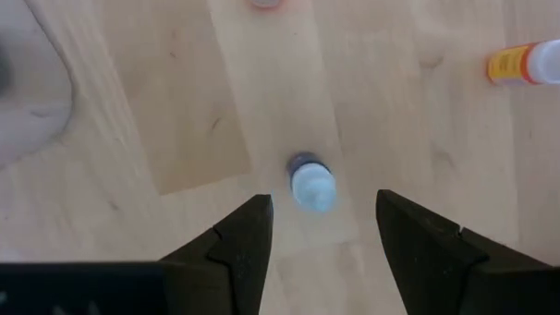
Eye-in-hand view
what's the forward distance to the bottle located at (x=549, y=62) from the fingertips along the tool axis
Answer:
roughly 29 mm
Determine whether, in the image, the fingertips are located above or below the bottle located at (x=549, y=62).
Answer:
below
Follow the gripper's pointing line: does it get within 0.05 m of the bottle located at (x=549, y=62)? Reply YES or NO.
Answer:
NO
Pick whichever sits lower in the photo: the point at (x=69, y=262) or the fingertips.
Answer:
the point at (x=69, y=262)
